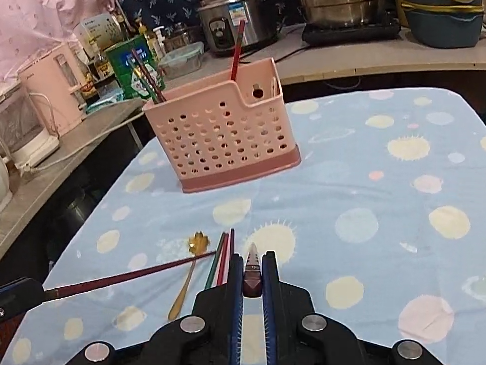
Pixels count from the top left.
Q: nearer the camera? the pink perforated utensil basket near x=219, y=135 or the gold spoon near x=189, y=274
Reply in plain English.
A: Measured from the camera, the closer of the pink perforated utensil basket near x=219, y=135 and the gold spoon near x=189, y=274 is the gold spoon.
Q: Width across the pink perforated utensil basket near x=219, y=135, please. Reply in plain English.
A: Width-wise, the pink perforated utensil basket near x=219, y=135 comes in at 18.0cm.
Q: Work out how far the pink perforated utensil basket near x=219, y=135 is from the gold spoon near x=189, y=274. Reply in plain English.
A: The pink perforated utensil basket near x=219, y=135 and the gold spoon near x=189, y=274 are 18.8cm apart.
